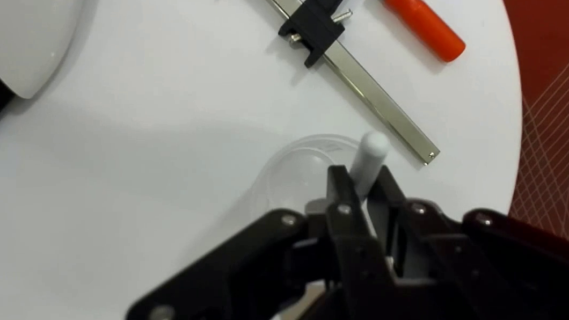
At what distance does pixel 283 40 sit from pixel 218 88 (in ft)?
0.235

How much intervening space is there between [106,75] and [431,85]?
0.289 metres

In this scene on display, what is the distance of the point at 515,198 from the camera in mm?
745

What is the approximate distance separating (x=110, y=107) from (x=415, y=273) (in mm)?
300

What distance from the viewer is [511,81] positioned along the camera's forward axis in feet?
1.218

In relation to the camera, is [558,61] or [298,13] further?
[558,61]

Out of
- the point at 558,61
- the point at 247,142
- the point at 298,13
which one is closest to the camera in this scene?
the point at 298,13

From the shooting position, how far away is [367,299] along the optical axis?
3.16 inches

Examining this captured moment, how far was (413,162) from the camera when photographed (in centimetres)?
36.8

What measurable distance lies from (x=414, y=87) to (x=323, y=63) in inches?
3.47

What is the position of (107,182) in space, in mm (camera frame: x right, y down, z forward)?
(-153, 20, 341)

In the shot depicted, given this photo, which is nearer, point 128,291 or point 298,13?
point 298,13

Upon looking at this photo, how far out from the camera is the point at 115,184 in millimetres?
341

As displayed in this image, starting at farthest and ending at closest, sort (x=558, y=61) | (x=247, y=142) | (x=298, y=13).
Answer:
(x=558, y=61), (x=247, y=142), (x=298, y=13)

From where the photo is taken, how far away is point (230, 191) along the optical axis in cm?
35.1

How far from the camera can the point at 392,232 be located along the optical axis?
5.40 inches

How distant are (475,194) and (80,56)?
0.378 metres

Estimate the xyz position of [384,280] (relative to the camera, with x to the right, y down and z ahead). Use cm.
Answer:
(2.2, 2.7, 8.8)

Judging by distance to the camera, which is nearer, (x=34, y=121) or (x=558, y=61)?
(x=34, y=121)

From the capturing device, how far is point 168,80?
33.8 cm

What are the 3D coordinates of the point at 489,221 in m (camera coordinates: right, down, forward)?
(0.061, 0.018, 0.118)

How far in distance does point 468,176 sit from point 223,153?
23.2 cm

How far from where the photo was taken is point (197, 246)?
0.352 m
